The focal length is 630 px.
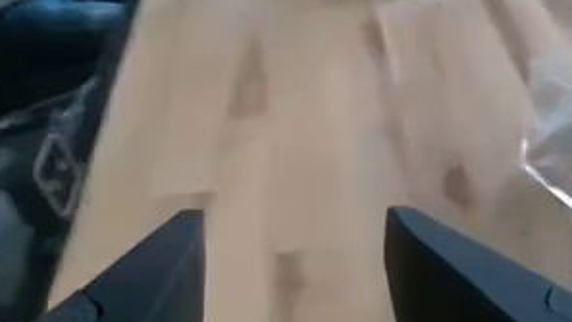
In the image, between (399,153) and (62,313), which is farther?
(399,153)

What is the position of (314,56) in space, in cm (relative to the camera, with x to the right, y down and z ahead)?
(2.3, -8.5, 50.7)

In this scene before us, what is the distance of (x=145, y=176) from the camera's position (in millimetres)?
435

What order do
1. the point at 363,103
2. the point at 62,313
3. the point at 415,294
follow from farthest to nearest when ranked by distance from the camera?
the point at 363,103, the point at 415,294, the point at 62,313

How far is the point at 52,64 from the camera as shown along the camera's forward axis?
117.0 centimetres

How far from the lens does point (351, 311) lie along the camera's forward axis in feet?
1.102

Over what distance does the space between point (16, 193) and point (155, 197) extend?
89mm

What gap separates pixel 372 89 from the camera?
1.527 feet

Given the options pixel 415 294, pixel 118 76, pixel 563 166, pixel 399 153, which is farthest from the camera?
pixel 118 76

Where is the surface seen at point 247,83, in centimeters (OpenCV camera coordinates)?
(-3.2, -6.2, 49.5)

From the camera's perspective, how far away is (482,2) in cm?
52.3

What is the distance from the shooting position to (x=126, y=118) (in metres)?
0.485

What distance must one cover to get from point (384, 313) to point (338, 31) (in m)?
0.270

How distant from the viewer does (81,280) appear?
1.236 feet

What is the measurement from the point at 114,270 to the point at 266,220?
312mm

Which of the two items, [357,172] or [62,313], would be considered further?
[357,172]

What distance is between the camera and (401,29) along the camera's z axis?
0.514m

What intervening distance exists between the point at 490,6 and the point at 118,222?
1.130 ft

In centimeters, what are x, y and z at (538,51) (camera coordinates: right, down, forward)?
(18.6, -8.2, 46.9)

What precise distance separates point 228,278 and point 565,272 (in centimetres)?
18.0

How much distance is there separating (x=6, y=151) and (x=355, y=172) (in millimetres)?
1039

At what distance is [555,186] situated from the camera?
375 millimetres

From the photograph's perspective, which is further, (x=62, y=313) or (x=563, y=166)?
(x=563, y=166)
